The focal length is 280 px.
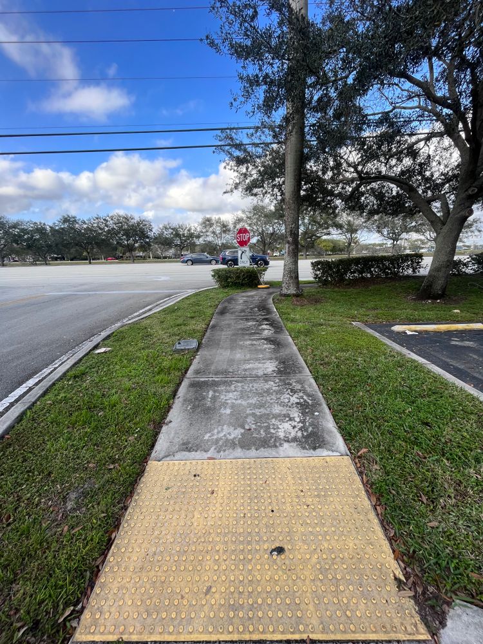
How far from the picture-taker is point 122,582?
142cm

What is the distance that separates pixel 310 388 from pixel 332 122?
6048mm

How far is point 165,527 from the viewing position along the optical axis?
1.70 metres

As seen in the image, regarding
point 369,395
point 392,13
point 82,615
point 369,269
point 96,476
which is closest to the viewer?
point 82,615

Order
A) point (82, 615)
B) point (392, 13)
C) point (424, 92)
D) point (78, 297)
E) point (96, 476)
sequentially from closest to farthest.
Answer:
point (82, 615) → point (96, 476) → point (392, 13) → point (424, 92) → point (78, 297)

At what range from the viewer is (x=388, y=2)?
421 centimetres

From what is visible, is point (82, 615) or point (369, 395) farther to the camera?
point (369, 395)

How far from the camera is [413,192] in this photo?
853 cm

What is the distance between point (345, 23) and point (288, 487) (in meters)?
6.76

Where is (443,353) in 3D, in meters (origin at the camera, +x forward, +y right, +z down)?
(4.16, 2.97, 0.47)

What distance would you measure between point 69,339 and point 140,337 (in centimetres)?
148

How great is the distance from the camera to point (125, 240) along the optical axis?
5900cm

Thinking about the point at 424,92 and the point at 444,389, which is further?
the point at 424,92

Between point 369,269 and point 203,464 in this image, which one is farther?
point 369,269

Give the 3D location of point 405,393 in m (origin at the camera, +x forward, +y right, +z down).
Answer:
(2.99, 1.74, 0.75)

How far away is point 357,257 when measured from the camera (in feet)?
41.2

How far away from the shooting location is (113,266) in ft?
108

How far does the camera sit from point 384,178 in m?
8.52

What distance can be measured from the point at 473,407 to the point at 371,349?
1657 mm

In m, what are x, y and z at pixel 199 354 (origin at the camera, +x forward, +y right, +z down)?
(4.32, -0.64, 0.50)

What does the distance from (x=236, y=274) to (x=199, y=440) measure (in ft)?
31.5

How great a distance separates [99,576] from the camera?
1.44 metres

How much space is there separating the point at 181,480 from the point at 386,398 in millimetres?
2134
